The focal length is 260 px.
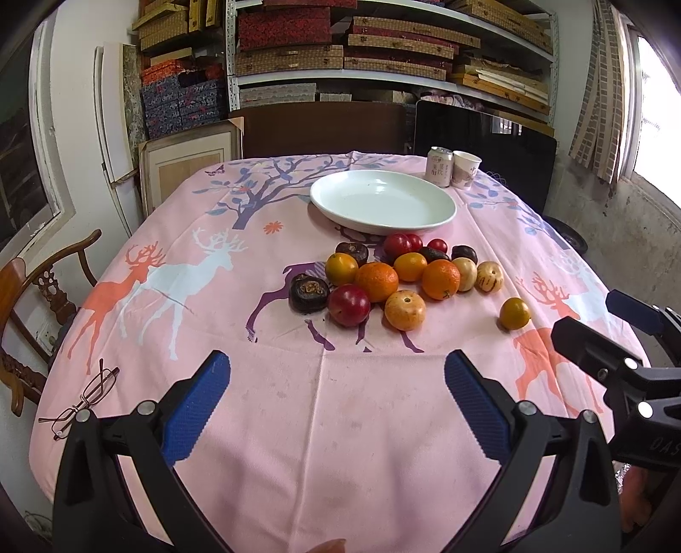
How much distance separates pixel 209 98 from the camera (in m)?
1.045

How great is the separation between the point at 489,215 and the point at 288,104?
3.631 feet

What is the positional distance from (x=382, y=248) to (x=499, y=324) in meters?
0.190

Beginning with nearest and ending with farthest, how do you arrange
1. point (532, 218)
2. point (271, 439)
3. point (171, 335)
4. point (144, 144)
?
point (271, 439), point (171, 335), point (532, 218), point (144, 144)

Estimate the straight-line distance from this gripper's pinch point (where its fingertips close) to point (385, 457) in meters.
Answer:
0.108

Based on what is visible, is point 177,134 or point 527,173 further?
point 527,173

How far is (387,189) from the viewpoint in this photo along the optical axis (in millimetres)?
514

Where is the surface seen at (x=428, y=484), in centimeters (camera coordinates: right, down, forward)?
(6.8, 14.9, 13.9)

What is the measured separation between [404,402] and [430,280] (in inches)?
5.39

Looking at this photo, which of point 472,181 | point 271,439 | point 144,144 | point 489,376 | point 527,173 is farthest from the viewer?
point 527,173

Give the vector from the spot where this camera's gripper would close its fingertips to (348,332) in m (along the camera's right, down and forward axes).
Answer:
(0.012, 0.017, 0.125)

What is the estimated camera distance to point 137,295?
0.875 ft

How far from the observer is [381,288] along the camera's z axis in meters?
0.263

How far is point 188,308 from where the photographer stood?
0.867ft

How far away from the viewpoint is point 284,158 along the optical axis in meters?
0.682

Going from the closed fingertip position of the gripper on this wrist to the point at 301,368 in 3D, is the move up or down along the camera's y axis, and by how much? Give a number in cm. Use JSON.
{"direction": "down", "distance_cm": 4.4}

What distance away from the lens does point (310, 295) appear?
0.879ft

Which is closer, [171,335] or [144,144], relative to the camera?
[171,335]

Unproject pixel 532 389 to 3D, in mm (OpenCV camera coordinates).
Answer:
(194, 108, 188)

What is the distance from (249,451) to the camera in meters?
0.160

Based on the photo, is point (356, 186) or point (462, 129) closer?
point (356, 186)

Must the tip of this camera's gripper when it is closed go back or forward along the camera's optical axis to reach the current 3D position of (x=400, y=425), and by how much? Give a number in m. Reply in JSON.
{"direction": "forward", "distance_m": 0.049}

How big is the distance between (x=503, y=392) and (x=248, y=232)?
0.396 meters

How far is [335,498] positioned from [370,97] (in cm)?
153.4

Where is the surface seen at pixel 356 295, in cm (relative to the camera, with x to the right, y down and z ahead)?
(1.8, 1.5, 24.6)

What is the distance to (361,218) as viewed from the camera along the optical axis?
413 millimetres

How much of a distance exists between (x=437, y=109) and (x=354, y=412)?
4.357 ft
